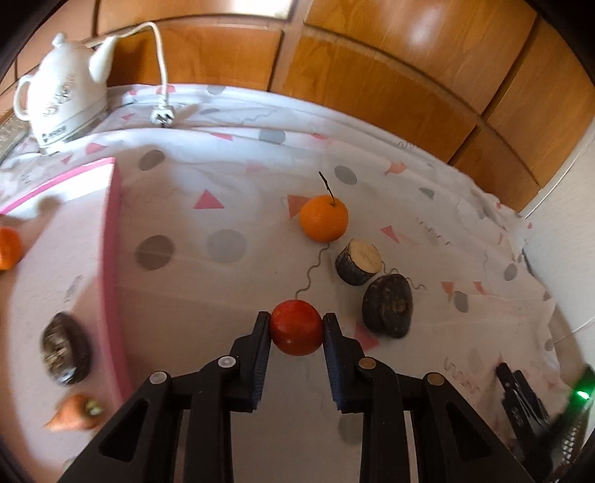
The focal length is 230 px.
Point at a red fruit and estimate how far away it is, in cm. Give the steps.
Position in the image: (296, 324)
Edge pixels: (270, 327), (322, 327)
Span in pixels = 322 - 270 = 52 px
Real span ≈ 2.4 cm
Depth = focal length * real span / span in pixels = 230 * 2.4 / 52 = 10.6 cm
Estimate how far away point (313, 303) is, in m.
0.160
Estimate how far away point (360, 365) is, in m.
0.072
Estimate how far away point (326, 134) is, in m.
0.289
